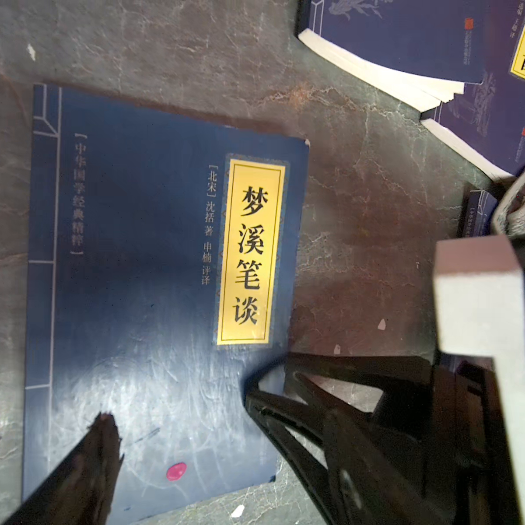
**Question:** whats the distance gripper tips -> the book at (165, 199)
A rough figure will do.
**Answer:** Approx. 10 centimeters.

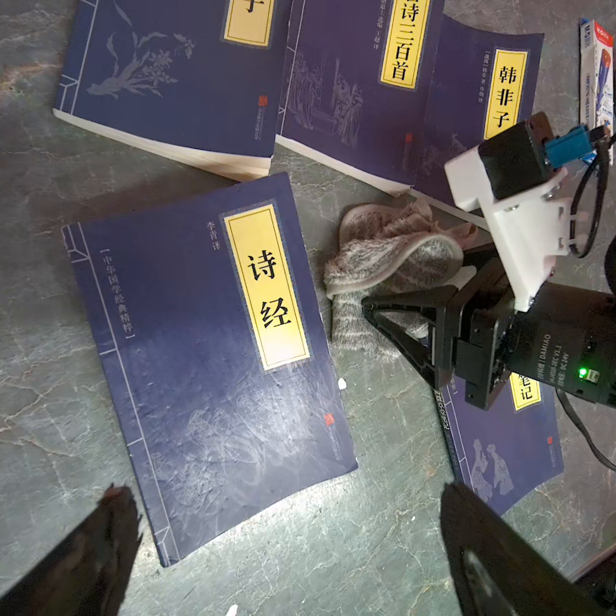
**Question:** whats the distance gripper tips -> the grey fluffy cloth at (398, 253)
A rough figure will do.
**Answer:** Approx. 21 centimeters.

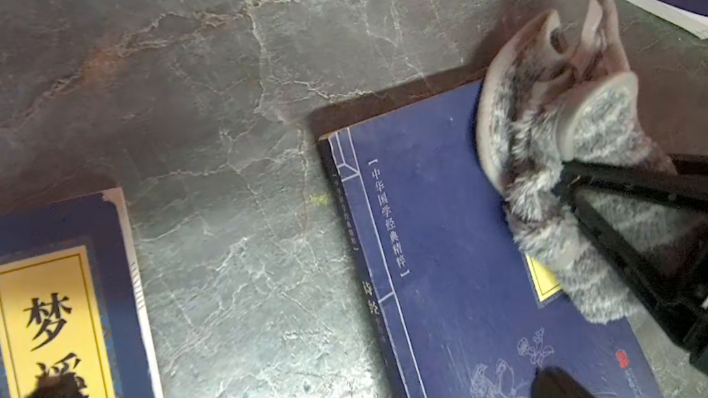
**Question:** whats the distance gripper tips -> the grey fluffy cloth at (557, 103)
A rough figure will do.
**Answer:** Approx. 17 centimeters.

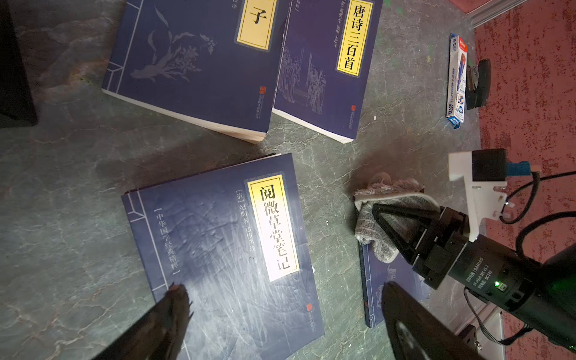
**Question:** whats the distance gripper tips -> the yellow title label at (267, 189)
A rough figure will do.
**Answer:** Approx. 9 centimeters.

